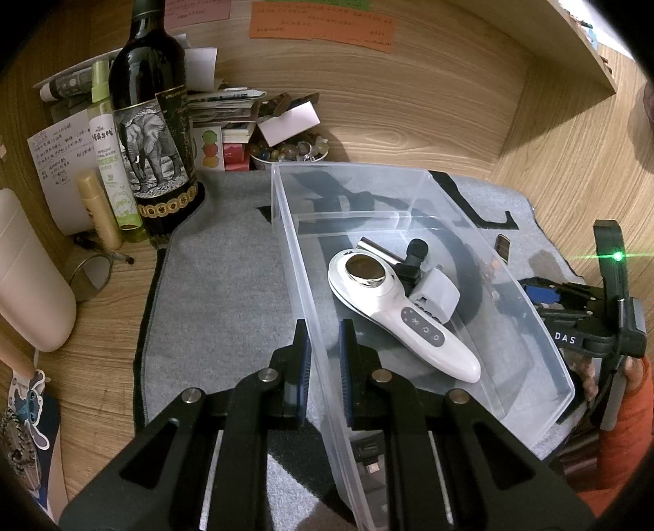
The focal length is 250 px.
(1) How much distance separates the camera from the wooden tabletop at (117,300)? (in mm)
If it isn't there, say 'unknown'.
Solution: 182mm.
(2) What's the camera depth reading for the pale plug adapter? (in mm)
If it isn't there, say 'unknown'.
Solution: 180mm.
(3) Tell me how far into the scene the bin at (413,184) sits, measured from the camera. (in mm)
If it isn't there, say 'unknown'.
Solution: 247mm.
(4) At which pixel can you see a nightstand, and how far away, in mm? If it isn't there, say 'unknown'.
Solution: unknown
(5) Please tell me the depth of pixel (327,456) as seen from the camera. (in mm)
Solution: 124mm.
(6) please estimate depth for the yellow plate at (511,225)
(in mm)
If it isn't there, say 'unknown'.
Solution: unknown
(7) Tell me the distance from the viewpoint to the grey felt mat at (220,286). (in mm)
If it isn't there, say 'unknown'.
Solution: 202mm.
